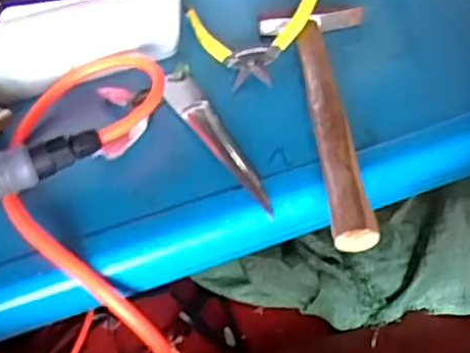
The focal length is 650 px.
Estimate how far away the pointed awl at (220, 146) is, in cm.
48.0
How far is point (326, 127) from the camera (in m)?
0.47
